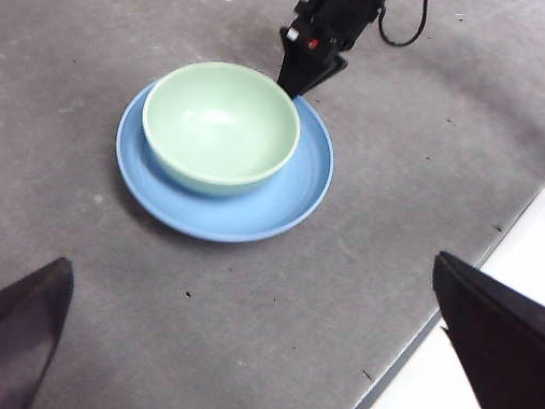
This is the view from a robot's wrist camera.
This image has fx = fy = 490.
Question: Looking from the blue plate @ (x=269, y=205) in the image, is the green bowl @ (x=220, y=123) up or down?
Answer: up

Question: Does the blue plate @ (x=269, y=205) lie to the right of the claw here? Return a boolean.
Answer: True

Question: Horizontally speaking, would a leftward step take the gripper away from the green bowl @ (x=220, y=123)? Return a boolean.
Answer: False

